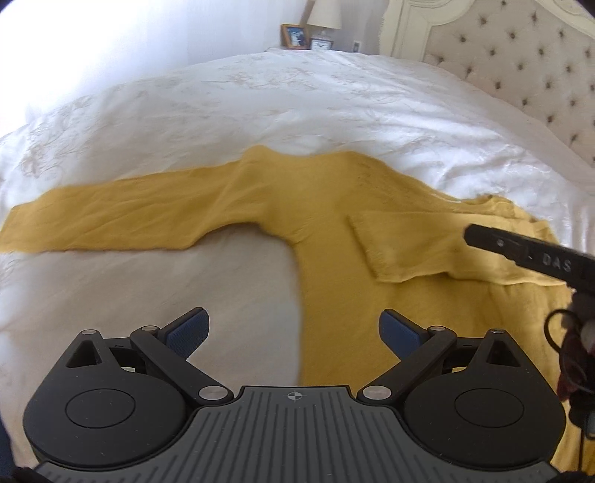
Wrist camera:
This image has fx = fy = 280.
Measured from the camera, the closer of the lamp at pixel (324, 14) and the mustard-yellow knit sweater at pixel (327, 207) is the mustard-yellow knit sweater.
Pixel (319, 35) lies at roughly 51 in from the camera.
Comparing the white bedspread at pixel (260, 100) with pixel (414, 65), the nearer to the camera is the white bedspread at pixel (260, 100).
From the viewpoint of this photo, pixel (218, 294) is 8 in away.
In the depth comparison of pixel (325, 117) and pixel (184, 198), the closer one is pixel (184, 198).
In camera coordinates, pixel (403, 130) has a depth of 17 in.
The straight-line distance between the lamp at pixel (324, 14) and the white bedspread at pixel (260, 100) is 52 in.
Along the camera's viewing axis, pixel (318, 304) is 8 in out.
